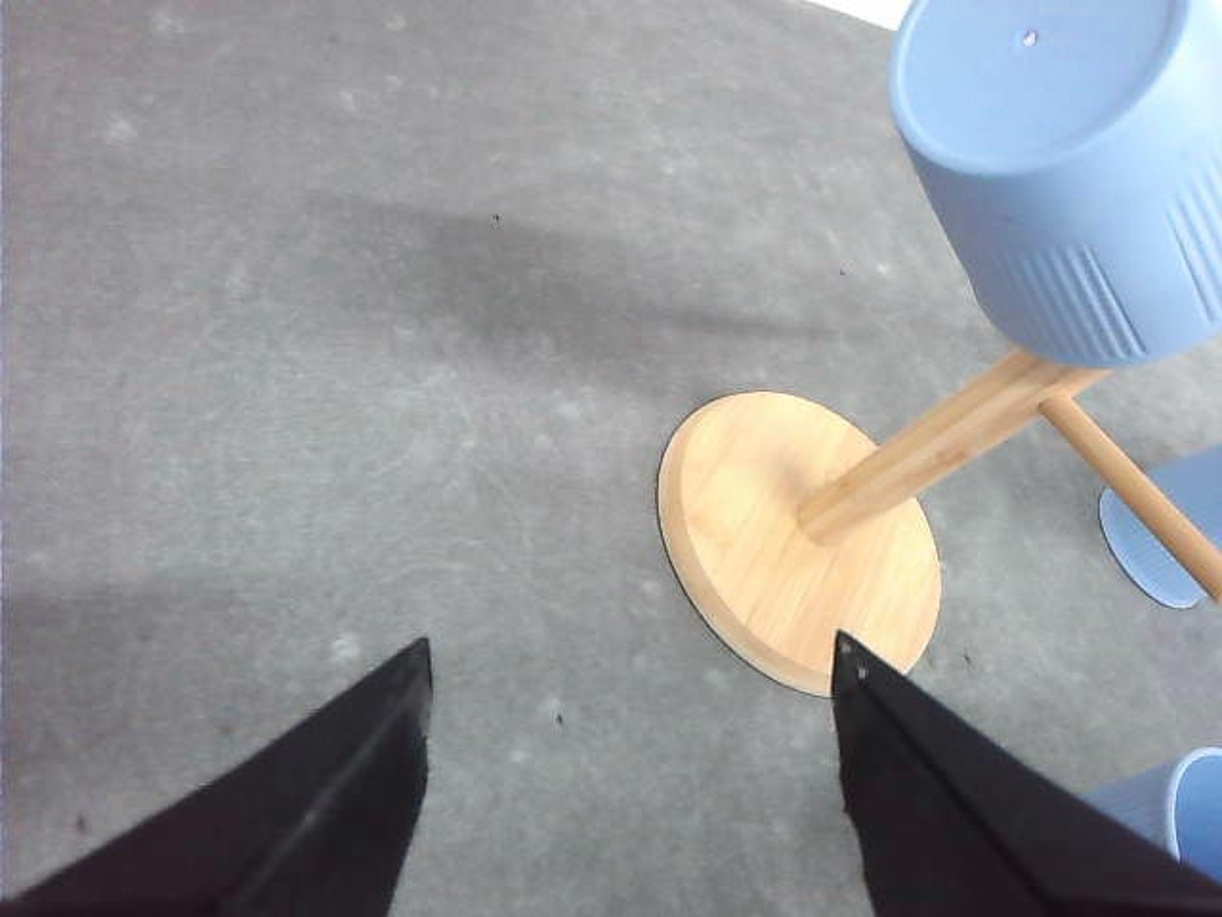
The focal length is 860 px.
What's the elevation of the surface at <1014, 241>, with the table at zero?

21.2 cm

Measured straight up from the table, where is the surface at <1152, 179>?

23.9 cm

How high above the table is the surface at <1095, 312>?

20.7 cm

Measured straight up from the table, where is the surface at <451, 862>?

0.0 cm

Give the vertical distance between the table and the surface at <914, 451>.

8.6 cm

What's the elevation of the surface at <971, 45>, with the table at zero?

23.3 cm

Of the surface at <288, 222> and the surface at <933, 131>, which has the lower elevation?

the surface at <288, 222>

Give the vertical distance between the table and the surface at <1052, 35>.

24.5 cm

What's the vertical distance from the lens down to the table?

30.0 cm

